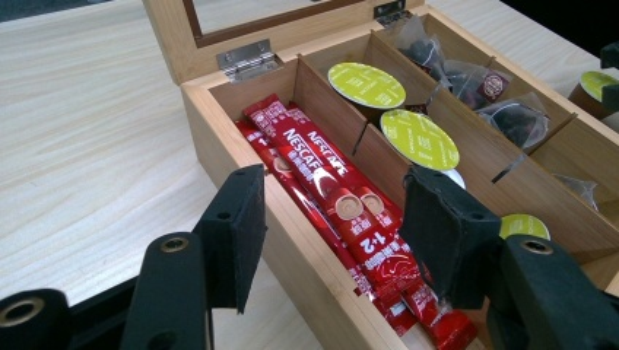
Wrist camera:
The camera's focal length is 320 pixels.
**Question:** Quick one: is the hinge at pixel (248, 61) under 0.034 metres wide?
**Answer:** Yes.

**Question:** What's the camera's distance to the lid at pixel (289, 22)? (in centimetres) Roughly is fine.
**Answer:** 21 centimetres.

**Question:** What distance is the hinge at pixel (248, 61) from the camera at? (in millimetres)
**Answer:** 204 millimetres.

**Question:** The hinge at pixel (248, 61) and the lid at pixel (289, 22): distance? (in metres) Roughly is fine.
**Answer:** 0.04 metres.

